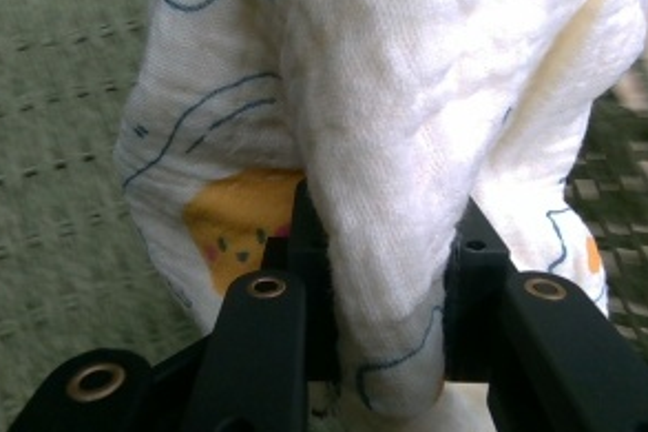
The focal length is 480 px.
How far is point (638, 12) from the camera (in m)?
0.090
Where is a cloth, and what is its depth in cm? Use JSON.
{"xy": [388, 54], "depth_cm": 6.9}
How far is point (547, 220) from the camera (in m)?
0.104
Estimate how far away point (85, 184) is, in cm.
18.1
